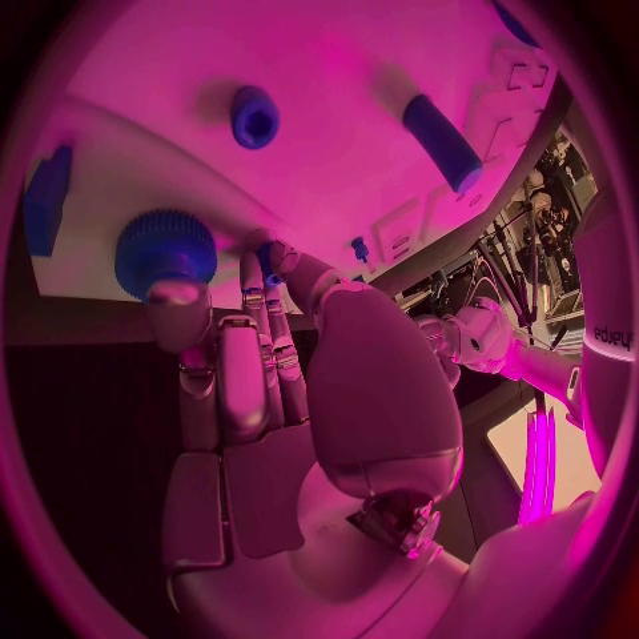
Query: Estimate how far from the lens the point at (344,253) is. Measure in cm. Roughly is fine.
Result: roughly 19 centimeters
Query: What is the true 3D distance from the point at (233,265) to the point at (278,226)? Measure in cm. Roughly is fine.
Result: roughly 4 centimeters
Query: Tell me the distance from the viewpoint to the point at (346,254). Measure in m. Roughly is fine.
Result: roughly 0.20 meters
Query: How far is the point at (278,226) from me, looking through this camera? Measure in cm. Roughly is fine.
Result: roughly 11 centimeters
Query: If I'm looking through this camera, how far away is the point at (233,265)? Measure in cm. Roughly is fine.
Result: roughly 13 centimeters
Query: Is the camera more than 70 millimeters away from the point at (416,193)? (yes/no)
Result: yes
